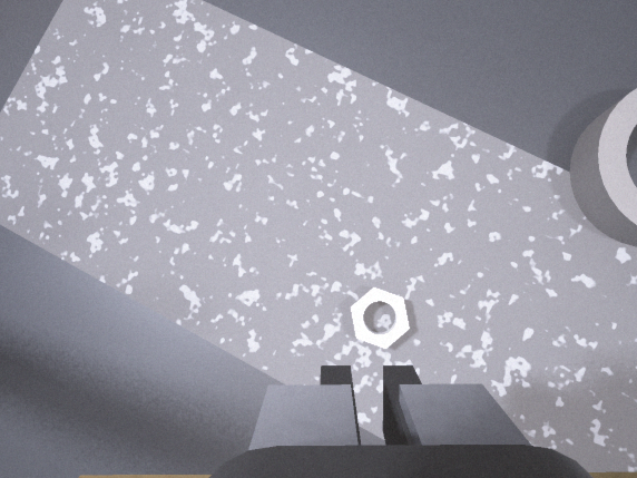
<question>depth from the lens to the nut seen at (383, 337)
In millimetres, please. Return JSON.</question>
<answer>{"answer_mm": 364}</answer>
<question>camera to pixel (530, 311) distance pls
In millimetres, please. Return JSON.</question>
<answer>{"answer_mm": 375}</answer>
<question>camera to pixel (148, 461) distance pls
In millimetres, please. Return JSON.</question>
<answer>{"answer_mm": 393}</answer>
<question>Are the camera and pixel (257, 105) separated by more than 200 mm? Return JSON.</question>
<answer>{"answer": true}</answer>
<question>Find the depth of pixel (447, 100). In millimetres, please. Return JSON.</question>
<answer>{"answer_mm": 397}</answer>
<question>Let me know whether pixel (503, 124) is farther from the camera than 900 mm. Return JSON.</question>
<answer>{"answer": false}</answer>
